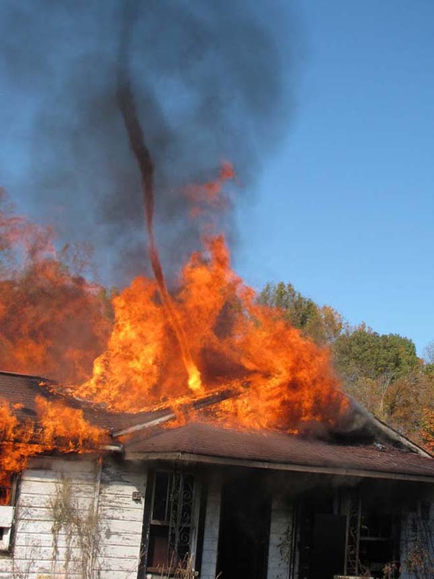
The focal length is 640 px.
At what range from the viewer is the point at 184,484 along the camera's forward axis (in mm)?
11414

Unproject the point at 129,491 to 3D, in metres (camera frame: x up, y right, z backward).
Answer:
(-3.62, -1.56, -11.53)

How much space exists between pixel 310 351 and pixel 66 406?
5.27 m

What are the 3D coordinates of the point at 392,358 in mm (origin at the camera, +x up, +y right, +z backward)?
(-4689, 11941, -43844)

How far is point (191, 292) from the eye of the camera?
16531mm

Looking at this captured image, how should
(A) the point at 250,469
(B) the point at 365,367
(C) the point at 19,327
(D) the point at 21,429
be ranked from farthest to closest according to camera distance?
1. (B) the point at 365,367
2. (C) the point at 19,327
3. (A) the point at 250,469
4. (D) the point at 21,429

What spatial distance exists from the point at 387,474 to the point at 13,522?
6.48m

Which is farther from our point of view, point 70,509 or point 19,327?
point 19,327

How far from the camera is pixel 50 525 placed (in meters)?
10.9

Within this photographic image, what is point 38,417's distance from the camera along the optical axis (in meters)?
11.3

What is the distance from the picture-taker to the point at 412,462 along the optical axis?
13.1 m

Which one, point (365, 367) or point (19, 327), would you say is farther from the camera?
point (365, 367)

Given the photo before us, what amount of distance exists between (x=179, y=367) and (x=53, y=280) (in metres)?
12.6

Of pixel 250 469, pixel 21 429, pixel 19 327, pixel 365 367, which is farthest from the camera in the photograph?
pixel 365 367

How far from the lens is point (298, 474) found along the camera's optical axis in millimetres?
12781

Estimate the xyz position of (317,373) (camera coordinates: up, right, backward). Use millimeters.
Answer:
(-1782, 2116, -13609)

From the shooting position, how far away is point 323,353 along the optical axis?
14.4 metres

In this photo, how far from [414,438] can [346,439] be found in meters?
22.6

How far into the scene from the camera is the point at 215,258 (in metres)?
16.9

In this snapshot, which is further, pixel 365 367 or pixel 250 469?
pixel 365 367

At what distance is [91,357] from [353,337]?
2676cm

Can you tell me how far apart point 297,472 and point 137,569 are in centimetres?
355

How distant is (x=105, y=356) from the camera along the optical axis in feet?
46.3
